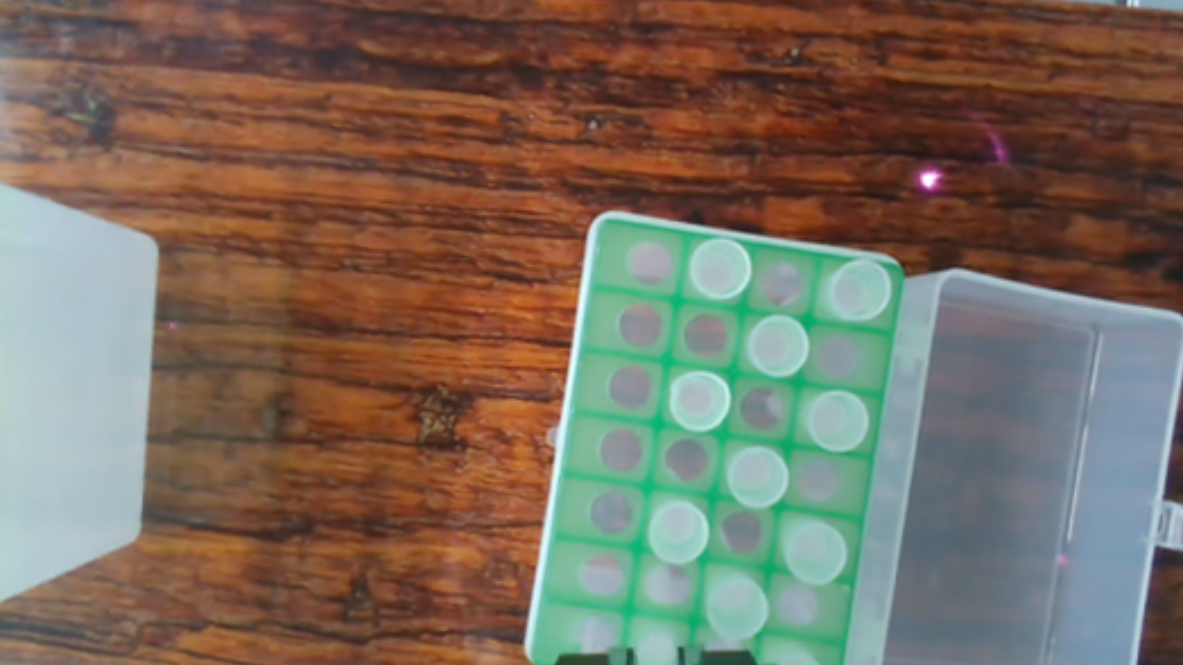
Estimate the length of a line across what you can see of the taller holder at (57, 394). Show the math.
True span ≈ 12.0 cm
Edges: (50, 202), (50, 577)
Span in the image = 577 − 202 = 375 px
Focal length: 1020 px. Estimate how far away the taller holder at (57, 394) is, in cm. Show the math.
Depth = focal length × true span ÷ span in the image = 1020 × 12.0 ÷ 375 = 32.6 cm
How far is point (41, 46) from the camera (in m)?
0.393
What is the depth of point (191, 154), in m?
0.396
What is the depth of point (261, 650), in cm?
40.0
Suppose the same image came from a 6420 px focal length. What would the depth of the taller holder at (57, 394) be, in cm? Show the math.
Depth = focal length × true span ÷ span in the image = 6420 × 12.0 ÷ 375 = 205.4 cm
